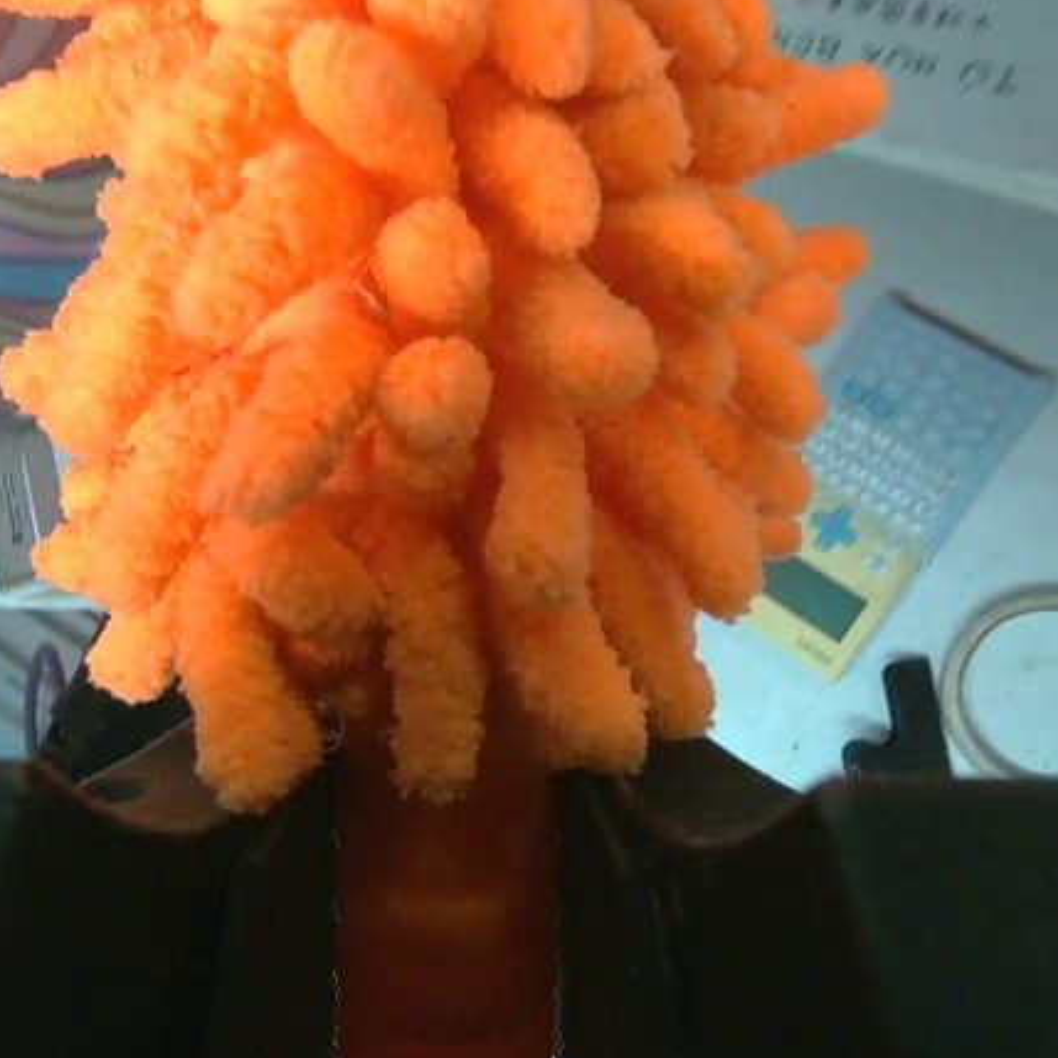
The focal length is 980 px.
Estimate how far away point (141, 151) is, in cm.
7.8
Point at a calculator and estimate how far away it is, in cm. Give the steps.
Location: (928, 405)
Endpoints: (762, 632), (971, 333)
Size in the image = sqrt((971 - 762)**2 + (632 - 333)**2) = 365 px
Actual size ~ 16.6 cm
Depth = focal length * actual size / size in the image = 980 * 16.6 / 365 = 44.6 cm
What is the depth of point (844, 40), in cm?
34.3
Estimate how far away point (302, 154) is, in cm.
7.8
